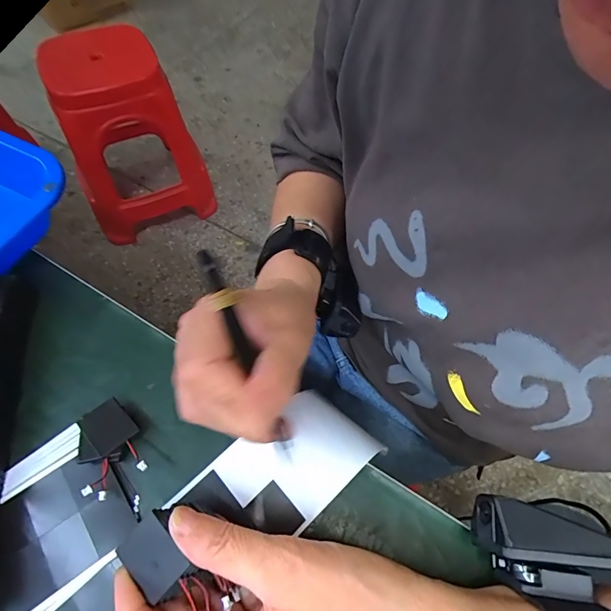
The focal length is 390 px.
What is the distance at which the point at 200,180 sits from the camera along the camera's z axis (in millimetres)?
1213

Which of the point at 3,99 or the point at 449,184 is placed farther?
the point at 3,99

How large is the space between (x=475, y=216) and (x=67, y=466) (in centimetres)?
28.0

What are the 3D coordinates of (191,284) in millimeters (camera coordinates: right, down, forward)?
(-336, -61, 1138)

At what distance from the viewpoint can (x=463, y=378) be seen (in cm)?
26.8

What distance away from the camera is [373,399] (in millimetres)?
425

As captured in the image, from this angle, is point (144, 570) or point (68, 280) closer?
point (144, 570)

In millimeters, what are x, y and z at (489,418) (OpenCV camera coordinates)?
(130, 80, 274)

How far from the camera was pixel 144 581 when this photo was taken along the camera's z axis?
7.06 inches

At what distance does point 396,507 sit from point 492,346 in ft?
0.380

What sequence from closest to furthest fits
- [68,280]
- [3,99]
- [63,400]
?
[63,400]
[68,280]
[3,99]

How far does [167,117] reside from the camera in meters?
1.097

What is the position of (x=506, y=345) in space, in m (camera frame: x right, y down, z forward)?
(0.115, 0.023, 0.223)

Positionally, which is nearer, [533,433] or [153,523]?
[153,523]

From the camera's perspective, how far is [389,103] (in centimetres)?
22.3

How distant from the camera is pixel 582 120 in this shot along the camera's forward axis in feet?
0.516

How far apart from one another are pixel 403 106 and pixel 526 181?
8.0 cm

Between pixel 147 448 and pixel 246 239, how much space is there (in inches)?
40.28

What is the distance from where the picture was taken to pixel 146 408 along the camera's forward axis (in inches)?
10.19

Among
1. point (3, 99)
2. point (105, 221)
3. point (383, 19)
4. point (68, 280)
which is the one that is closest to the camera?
point (383, 19)

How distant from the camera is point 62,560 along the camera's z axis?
0.216 metres

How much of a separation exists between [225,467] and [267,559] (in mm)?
80

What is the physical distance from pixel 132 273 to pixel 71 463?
100.8 centimetres
